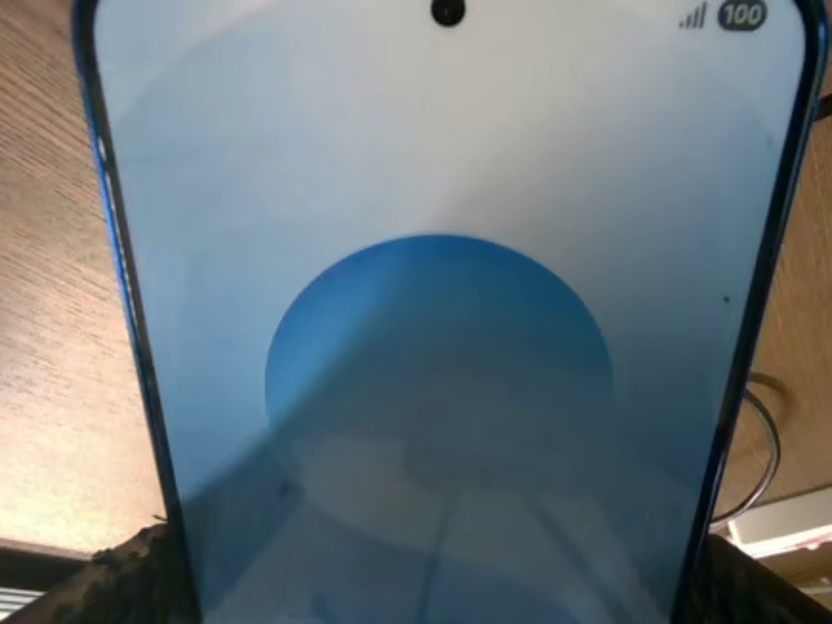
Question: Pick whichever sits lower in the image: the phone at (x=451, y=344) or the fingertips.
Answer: In the image, the fingertips appear lower than the phone at (x=451, y=344).

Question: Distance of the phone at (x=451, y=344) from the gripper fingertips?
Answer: I estimate 0.040 m.

